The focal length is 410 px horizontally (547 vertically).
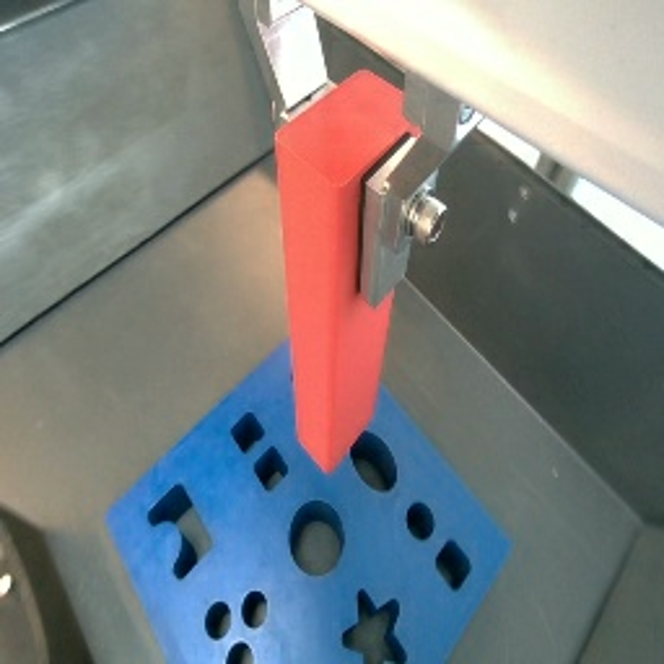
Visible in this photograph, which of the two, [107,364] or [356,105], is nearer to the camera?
[356,105]

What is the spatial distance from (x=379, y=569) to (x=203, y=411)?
0.21 metres

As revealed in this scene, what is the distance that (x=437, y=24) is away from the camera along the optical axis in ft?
0.24

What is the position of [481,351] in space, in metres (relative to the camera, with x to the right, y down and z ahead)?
(0.174, 0.016, 0.448)

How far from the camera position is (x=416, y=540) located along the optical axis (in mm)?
316

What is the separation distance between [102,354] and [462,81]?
0.46m

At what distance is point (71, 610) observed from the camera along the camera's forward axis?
0.33 metres

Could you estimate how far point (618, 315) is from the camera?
0.33m

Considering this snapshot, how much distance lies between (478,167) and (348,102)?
30.1 cm

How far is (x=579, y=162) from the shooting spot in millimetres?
66

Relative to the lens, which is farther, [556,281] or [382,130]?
[556,281]

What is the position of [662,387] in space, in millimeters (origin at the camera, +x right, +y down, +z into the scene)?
(275, 34, 327)

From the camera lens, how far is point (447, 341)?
456 mm

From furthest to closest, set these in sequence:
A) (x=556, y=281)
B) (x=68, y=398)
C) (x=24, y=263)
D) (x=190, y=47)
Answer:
(x=190, y=47), (x=24, y=263), (x=68, y=398), (x=556, y=281)

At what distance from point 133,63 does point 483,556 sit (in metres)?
0.52

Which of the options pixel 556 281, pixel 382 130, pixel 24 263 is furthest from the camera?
pixel 24 263

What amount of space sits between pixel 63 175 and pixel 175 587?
0.36 metres

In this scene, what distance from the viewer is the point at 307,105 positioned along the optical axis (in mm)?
126

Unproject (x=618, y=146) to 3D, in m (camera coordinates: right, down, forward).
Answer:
(0.045, -0.021, 0.061)

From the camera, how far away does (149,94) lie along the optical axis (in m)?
0.47

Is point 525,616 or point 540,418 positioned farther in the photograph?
point 540,418

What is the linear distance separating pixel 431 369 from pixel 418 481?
0.415 ft

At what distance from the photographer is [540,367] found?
401 millimetres
